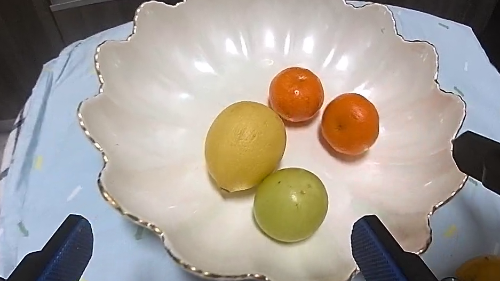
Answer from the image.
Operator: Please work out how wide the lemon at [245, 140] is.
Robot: roughly 6.0cm
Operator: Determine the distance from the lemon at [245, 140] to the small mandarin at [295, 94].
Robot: roughly 6.9cm
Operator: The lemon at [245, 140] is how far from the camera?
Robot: roughly 20.5cm
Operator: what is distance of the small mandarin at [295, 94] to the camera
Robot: roughly 24.9cm
